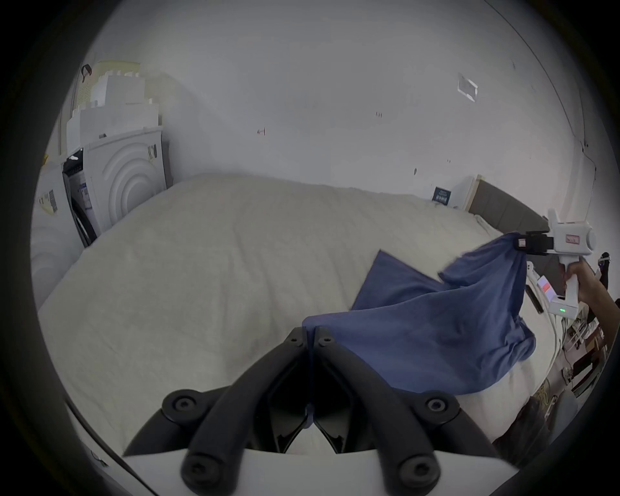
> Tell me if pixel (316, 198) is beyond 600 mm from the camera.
yes
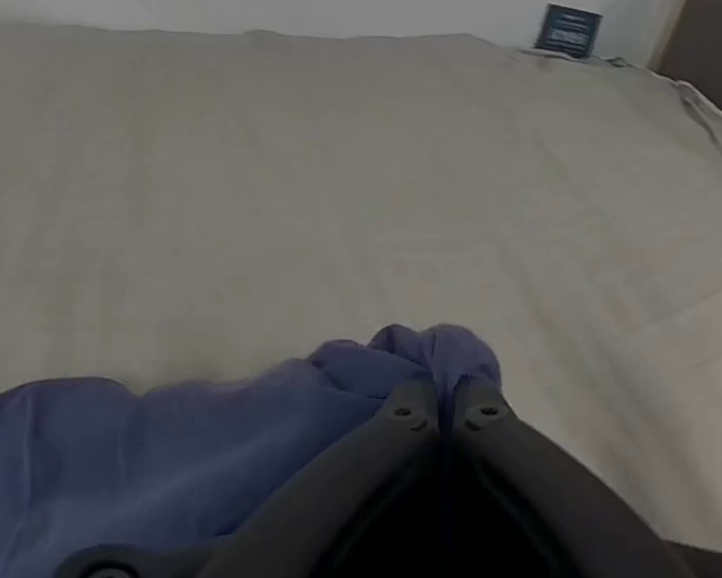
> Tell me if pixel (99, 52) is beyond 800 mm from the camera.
no
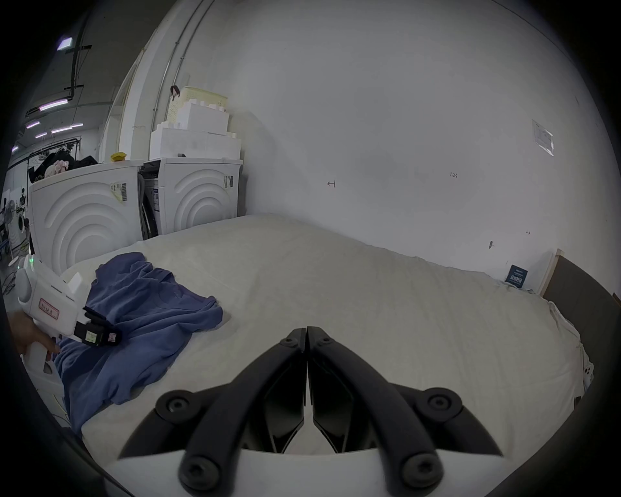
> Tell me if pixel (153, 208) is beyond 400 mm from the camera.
yes
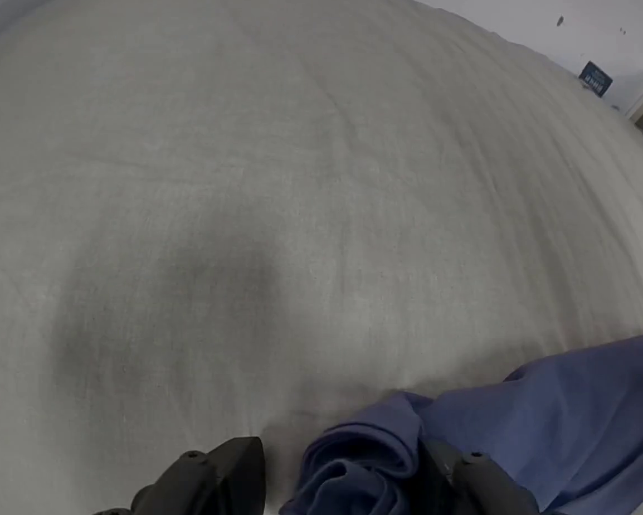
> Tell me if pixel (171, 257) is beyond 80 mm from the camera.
yes
